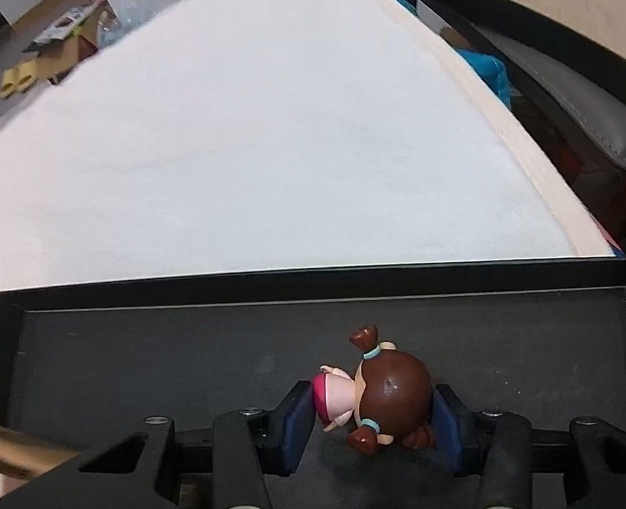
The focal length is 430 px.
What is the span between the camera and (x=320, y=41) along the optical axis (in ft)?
1.07

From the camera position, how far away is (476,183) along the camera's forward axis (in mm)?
233

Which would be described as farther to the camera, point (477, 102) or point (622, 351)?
point (477, 102)

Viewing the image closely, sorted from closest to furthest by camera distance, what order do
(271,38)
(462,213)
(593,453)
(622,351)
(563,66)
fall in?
(593,453) → (622,351) → (462,213) → (563,66) → (271,38)

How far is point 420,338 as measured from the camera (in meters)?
0.20

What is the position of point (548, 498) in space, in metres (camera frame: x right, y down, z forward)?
(0.101, 0.107, 0.149)

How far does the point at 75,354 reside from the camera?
0.26m

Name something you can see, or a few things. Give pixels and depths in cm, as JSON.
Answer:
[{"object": "small brown-haired doll", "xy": [390, 386], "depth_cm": 12.3}, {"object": "black lid", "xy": [624, 7], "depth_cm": 31.0}]

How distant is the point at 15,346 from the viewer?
0.28 meters

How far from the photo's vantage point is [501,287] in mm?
193

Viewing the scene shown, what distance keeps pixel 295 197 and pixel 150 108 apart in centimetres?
18.3

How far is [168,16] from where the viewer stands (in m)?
0.42

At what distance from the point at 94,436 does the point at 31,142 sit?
339 mm

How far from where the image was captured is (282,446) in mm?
99

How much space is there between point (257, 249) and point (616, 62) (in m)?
0.28

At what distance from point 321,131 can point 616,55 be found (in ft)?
0.71

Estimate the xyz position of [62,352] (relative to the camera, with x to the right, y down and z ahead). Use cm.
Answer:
(-17.8, 6.3, 26.4)

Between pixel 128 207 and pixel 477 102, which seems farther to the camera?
pixel 128 207
